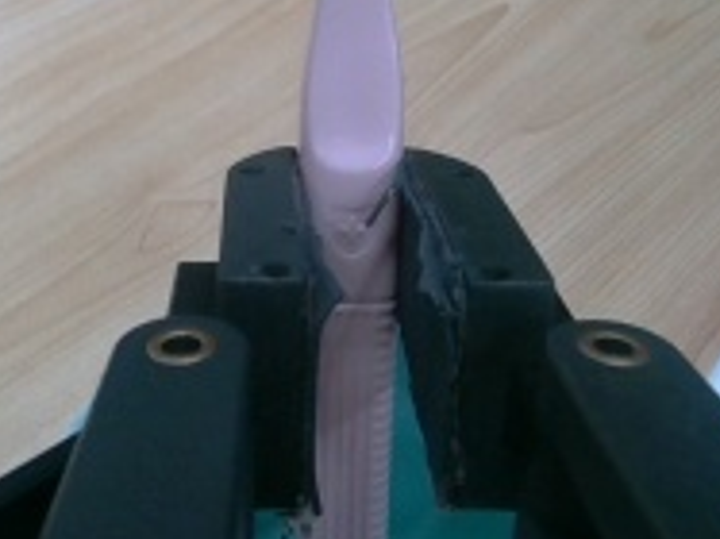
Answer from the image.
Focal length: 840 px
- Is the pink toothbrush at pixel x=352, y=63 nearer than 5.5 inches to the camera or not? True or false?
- True
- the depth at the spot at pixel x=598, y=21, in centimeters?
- Around 37.1 centimeters
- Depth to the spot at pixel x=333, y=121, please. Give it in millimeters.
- Around 90 millimeters
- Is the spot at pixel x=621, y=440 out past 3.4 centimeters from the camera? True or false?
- True
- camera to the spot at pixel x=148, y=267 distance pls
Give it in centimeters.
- Around 26.5 centimeters
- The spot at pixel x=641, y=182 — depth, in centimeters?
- Around 32.1 centimeters
